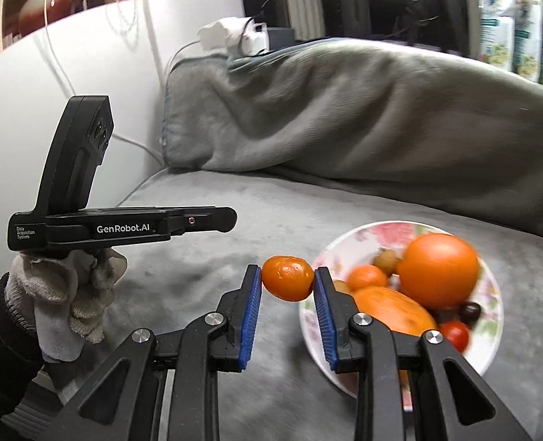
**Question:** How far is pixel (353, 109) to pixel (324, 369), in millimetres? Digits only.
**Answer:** 259

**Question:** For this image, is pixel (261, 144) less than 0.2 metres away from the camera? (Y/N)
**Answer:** N

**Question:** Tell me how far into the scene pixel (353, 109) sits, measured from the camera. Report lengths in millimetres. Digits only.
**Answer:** 245

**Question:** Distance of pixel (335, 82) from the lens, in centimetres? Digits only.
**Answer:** 25

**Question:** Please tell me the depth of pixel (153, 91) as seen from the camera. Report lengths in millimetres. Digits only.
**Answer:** 406

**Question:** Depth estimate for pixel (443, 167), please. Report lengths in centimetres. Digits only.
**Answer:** 23

